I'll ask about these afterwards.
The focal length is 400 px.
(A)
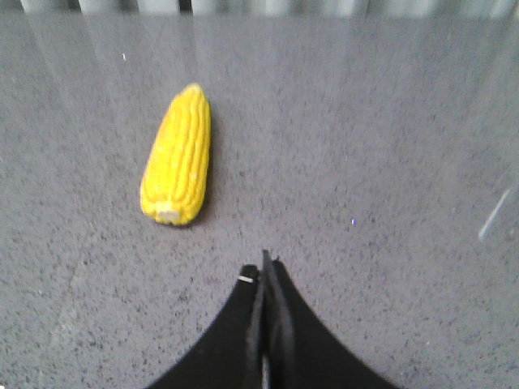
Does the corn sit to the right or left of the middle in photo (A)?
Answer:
left
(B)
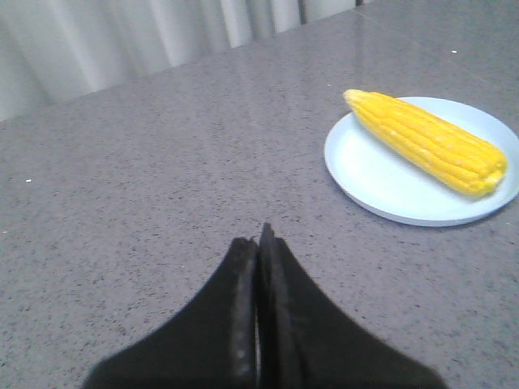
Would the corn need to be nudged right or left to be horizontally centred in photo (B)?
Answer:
left
